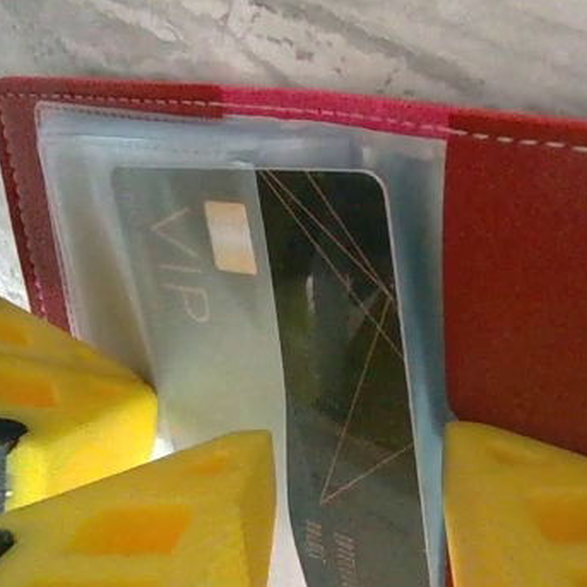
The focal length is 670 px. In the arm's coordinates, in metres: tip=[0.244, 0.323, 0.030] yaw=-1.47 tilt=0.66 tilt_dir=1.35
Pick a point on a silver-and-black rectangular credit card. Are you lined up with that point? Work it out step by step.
Silver-and-black rectangular credit card: pixel (324, 308)
Where the gripper would land if it went straight down: (373, 445)
Error right in the image ~ -0.007 m
Error up in the image ~ 0.021 m
Image right, in the arm's axes = (cos(yaw), sin(yaw)) = (cos(-1.47), sin(-1.47)) = (0.101, -0.995)
Image up, in the arm's axes = (-sin(yaw), cos(yaw)) = (0.995, 0.101)
Move = error right * image right + error up * image up = -0.007 * (0.101, -0.995) + 0.021 * (0.995, 0.101) = (0.020, 0.009) m
Target = tip + move = (0.244, 0.323) + (0.020, 0.009) = (0.264, 0.332) m
Distance to move = sqrt(0.020**2 + 0.009**2) = 0.022 m
Lined up (within 0.02 m)? 0.022 >= 0.02, so no
